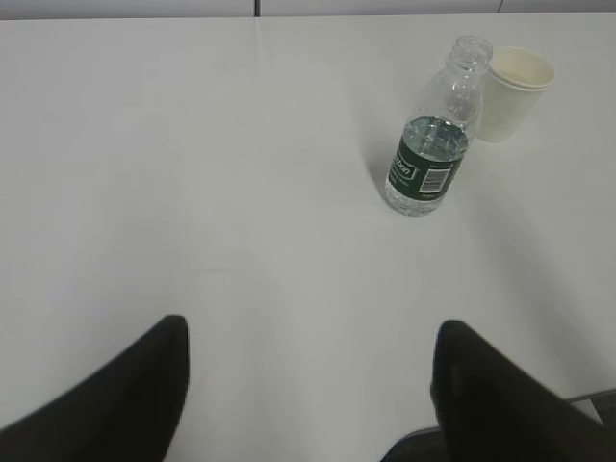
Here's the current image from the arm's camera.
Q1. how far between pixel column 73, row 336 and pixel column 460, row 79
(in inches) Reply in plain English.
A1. From pixel column 73, row 336 to pixel column 460, row 79 it is 14.1 inches.

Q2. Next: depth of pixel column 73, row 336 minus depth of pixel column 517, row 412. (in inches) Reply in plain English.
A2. Pixel column 73, row 336 is more remote from the camera than pixel column 517, row 412 by 11.2 inches.

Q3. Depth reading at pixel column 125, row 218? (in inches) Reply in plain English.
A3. As far as I can tell, pixel column 125, row 218 is 17.3 inches from the camera.

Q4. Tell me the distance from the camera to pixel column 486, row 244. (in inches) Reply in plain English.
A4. The range from the camera to pixel column 486, row 244 is 17.9 inches.

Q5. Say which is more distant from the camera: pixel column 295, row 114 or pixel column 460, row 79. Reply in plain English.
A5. Out of pixel column 295, row 114 and pixel column 460, row 79, the one further from the camera is pixel column 295, row 114.

